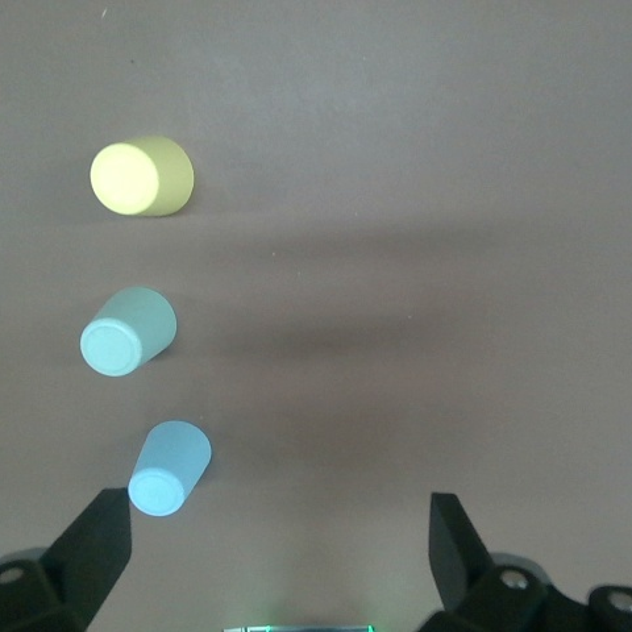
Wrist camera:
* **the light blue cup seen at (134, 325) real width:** 6.6 centimetres
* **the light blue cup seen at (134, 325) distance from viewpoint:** 45.9 centimetres
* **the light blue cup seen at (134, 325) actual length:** 10.0 centimetres
